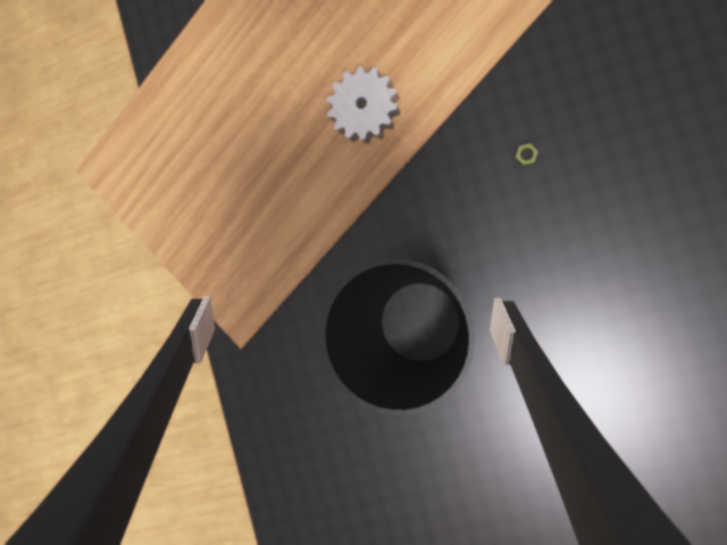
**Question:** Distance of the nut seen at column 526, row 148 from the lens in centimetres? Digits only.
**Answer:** 37.9

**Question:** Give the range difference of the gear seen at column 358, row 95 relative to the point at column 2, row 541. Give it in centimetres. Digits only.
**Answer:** -86.4

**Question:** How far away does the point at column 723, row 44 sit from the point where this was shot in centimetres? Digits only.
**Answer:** 35.4

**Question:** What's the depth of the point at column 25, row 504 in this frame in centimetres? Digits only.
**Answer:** 124.4

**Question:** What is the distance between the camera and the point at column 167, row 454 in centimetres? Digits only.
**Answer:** 115.3

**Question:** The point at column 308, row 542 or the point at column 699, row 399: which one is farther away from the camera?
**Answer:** point at column 308, row 542

